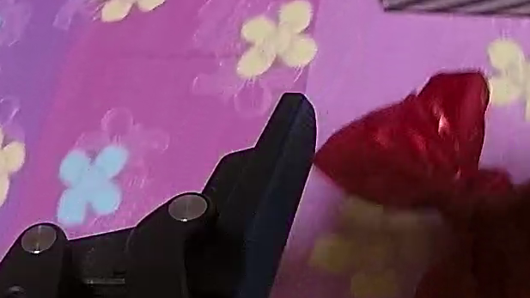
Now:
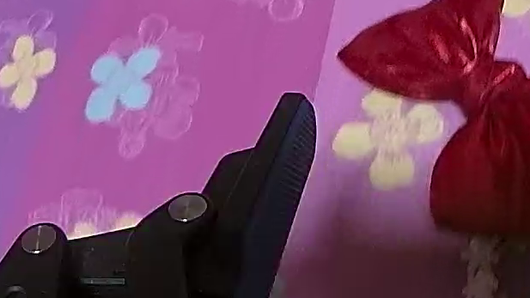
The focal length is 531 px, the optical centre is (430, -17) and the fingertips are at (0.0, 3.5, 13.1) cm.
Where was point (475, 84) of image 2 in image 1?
[458, 197]
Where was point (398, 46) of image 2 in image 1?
[375, 149]
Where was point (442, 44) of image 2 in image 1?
[423, 147]
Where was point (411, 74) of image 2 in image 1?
[390, 180]
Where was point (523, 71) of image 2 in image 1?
[510, 181]
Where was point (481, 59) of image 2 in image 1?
[464, 169]
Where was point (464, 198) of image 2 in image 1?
out of view
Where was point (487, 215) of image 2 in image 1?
out of view
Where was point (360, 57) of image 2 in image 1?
[335, 161]
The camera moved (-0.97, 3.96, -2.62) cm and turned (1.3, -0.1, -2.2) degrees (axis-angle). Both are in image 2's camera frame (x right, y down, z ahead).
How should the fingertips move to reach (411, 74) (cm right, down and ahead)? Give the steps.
Match in image 1: (390, 180)
Lens distortion: too large to triangulate
Depth by eye ~ 20.2 cm
Right of the camera = (x - centre x) * depth / focal length = (411 - 430) * 20.2 / 531 = -0.7 cm
Down from the camera = (y - centre y) * depth / focal length = (74 - (-17)) * 20.2 / 531 = 3.5 cm
From the fingertips = (right, down, depth) - fingertips = (-0.7, 3.5, 20.2) - (0.0, 3.5, 13.1) = (-0.7, 0.0, 7.1) cm
Between the fingers? no
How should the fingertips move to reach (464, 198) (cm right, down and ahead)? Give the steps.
Match in image 1: out of view, so can't triangulate
Depth by eye ~ 16.0 cm
Right of the camera ~ 1.1 cm
Down from the camera ~ 6.9 cm
From the fingertips = (right, down, depth) - fingertips = (1.1, 6.9, 16.0) - (0.0, 3.5, 13.1) = (1.1, 3.4, 2.9) cm
Between the fingers? no
